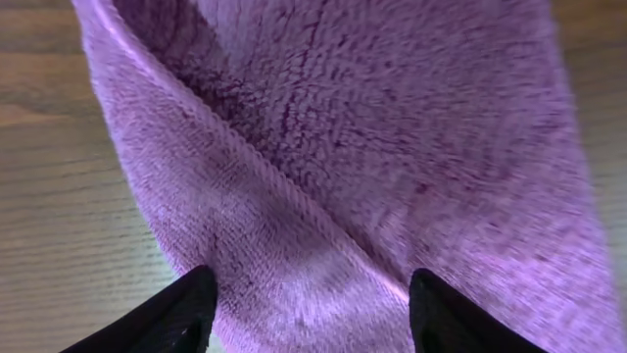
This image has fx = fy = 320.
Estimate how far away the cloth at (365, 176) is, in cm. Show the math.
Physical size ~ 17.1 cm
Edge pixels: (126, 176), (587, 176)
Apparent size = 587 - 126 = 461 px
Distance from the camera = focal length * physical size / apparent size = 320 * 17.1 / 461 = 11.9 cm
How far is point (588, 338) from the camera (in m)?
0.13
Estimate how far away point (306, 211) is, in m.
0.12
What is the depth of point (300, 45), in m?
0.10
